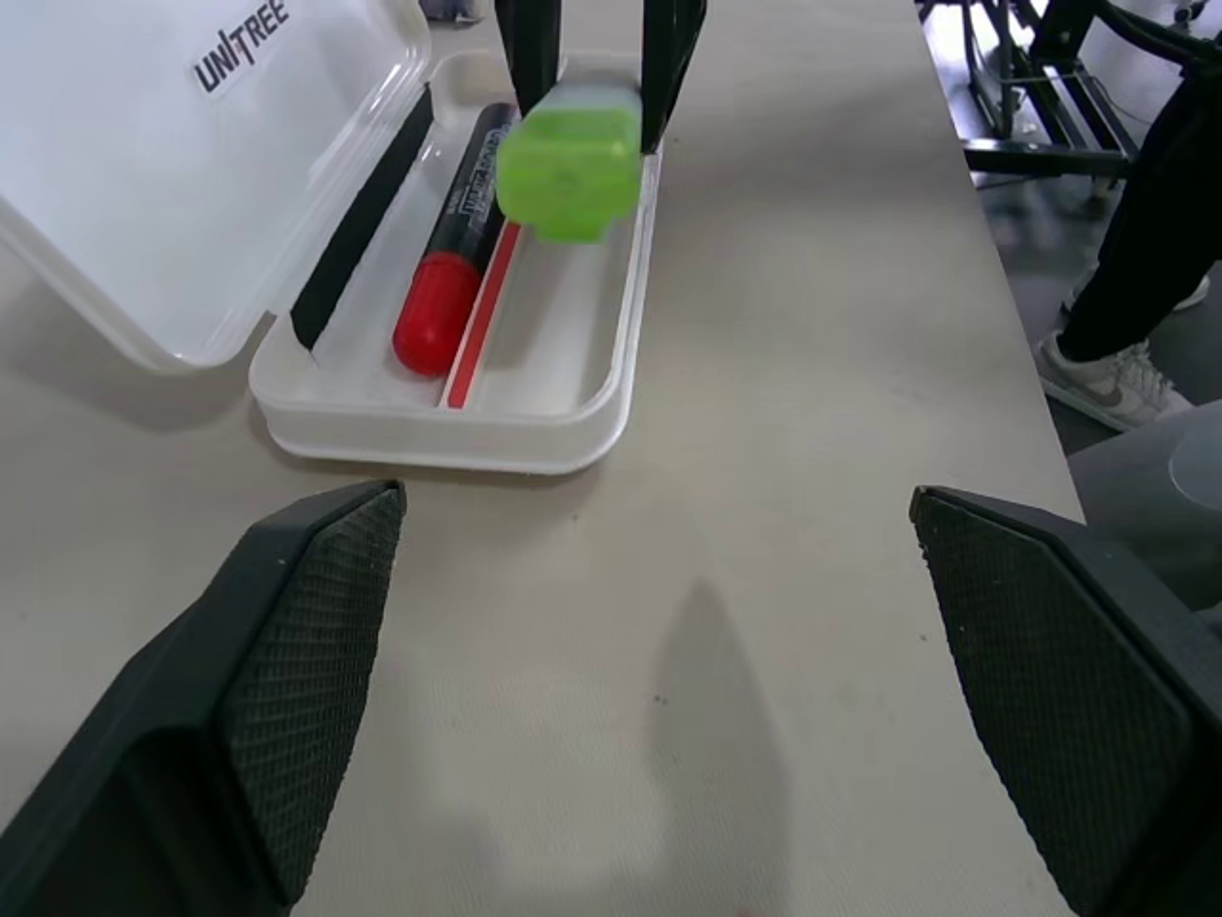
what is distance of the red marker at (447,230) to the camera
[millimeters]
The estimated depth of the red marker at (447,230) from the camera is 187 mm.
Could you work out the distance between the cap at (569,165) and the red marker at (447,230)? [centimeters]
Measured point to point, the cap at (569,165) and the red marker at (447,230) are 5.5 cm apart.
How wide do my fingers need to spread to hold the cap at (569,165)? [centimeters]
To fit around the cap at (569,165), the fingers should spread 2.8 cm.
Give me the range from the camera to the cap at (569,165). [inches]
The estimated depth of the cap at (569,165) from the camera is 5.6 in.
